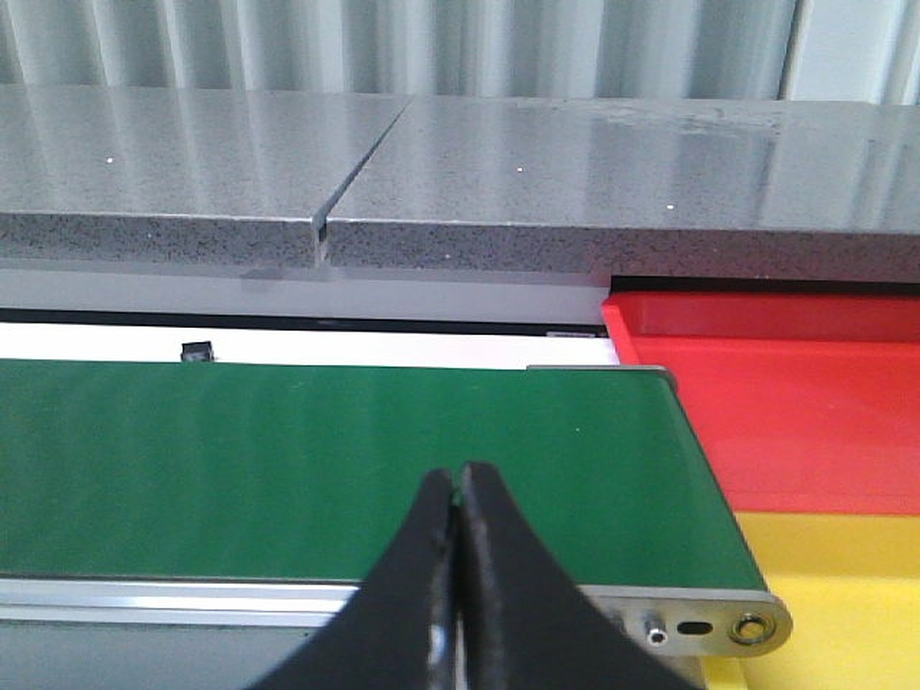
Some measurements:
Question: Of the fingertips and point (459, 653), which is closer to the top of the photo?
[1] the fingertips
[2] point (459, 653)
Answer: [1]

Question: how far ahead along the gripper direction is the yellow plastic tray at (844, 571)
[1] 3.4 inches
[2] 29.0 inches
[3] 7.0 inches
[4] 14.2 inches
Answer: [3]

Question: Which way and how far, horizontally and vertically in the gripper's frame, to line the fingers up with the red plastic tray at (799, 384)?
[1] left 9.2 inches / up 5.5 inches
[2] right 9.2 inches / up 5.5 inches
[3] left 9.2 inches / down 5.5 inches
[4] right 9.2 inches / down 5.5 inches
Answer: [4]

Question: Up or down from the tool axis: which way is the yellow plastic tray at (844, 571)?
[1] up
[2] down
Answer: [2]

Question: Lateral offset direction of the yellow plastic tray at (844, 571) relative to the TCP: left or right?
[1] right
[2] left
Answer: [1]

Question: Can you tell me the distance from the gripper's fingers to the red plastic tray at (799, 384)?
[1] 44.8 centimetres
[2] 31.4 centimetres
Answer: [1]

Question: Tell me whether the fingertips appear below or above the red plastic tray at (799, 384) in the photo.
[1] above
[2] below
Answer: [2]

